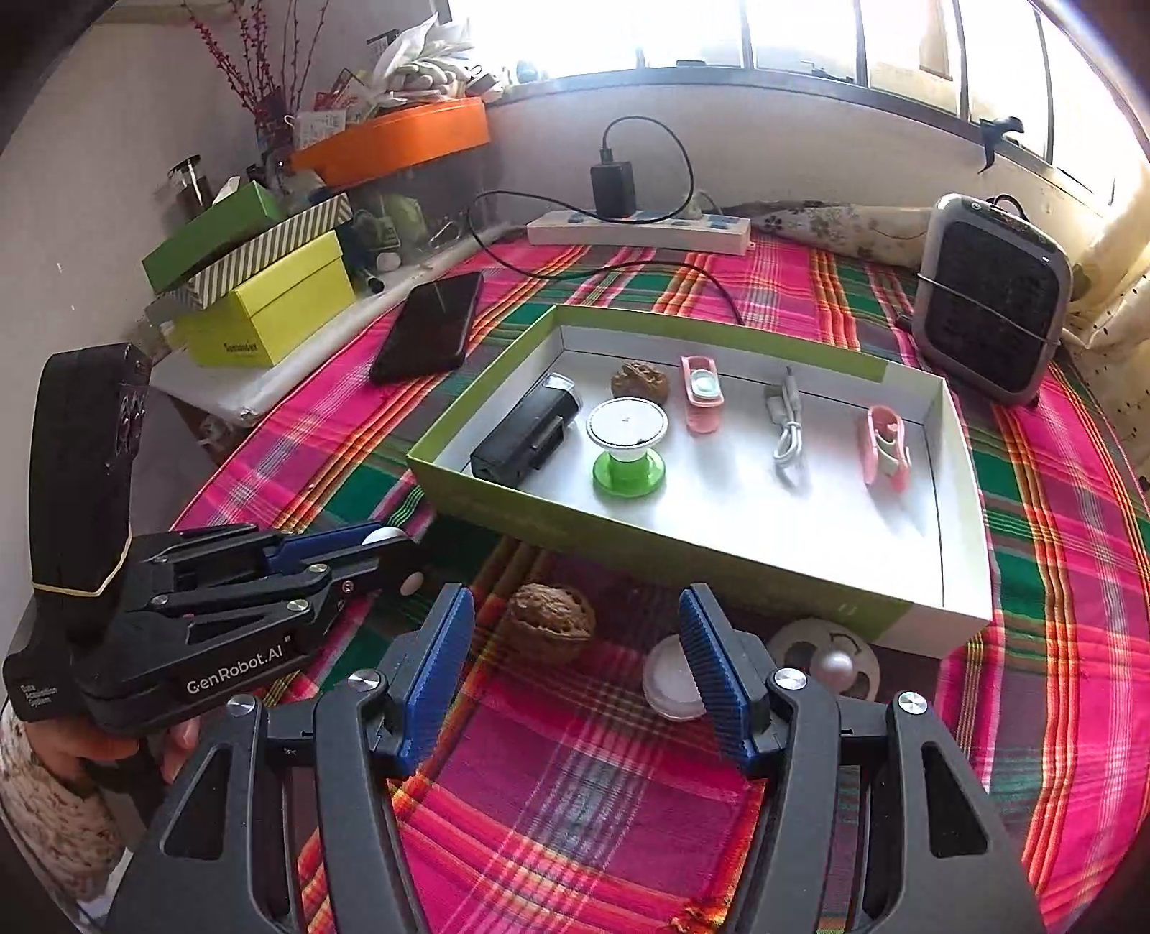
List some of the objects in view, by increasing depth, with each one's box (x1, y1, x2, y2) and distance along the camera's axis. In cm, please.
- white round disc: [767, 618, 880, 700]; 10.9 cm
- white round lid: [643, 636, 705, 721]; 12.3 cm
- brown walnut: [504, 583, 595, 664]; 13.6 cm
- green white box tray: [408, 306, 992, 657]; 14.5 cm
- pink plastic clip: [859, 405, 911, 494]; 17.8 cm
- green white round stand: [586, 397, 668, 498]; 17.8 cm
- white round lid: [587, 397, 668, 450]; 18.1 cm
- pink plastic clip: [681, 356, 724, 434]; 20.3 cm
- white coiled cable: [766, 367, 802, 467]; 21.2 cm
- brown walnut: [611, 360, 670, 406]; 21.6 cm
- black smartphone: [369, 272, 482, 385]; 31.9 cm
- yellow box: [173, 231, 354, 367]; 34.5 cm
- white power strip: [527, 211, 750, 256]; 37.7 cm

